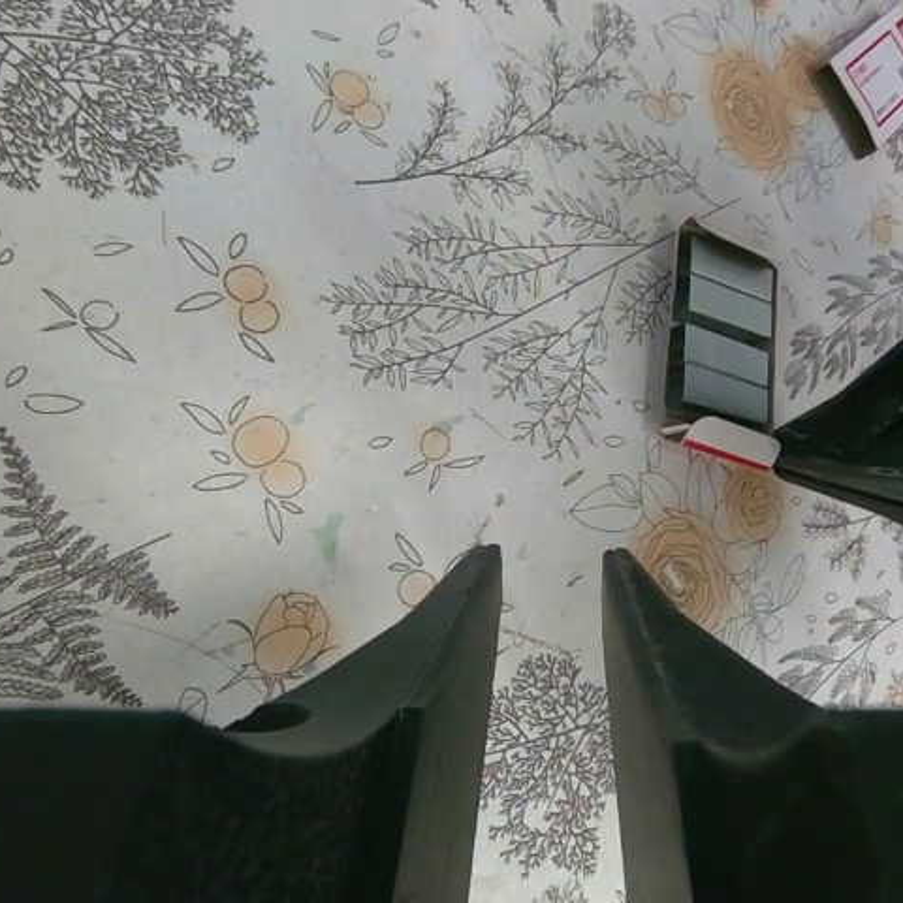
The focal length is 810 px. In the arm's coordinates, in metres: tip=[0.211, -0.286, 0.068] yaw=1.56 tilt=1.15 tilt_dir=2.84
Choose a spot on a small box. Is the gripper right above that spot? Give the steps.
Small box: pixel (879, 74)
Where the gripper would land: (418, 575)
Gap right in the picture ≈ 0.179 m
Gap up in the picture ≈ 0.203 m
Picture right, in the arm's axes = (cos(yaw), sin(yaw)) = (cos(1.56), sin(1.56)) = (0.011, 1.000)
Picture up, in the arm's axes = (-sin(yaw), cos(yaw)) = (-1.000, 0.011)
Move = gap right · picture right + gap up · picture up = 0.179 · (0.011, 1.000) + 0.203 · (-1.000, 0.011) = (-0.201, 0.181) m
Target = tip + move = (0.211, -0.286) + (-0.201, 0.181) = (0.010, -0.105) m
Length of the move = √((-0.201)² + 0.181²) = 0.270 m
Lined up (within 0.02 m)? 0.270 ≥ 0.02, so no
